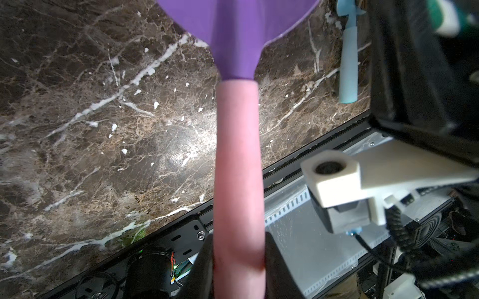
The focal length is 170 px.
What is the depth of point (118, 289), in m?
0.27
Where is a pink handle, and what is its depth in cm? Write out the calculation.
Pixel: (238, 240)
Edge pixels: (214, 189), (263, 189)
Size in pixels = 263 - 214 = 49 px
Real size ≈ 2.1 cm
Depth = focal length * real size / size in pixels = 170 * 2.1 / 49 = 7.3 cm
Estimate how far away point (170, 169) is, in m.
0.24
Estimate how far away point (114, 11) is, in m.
0.17
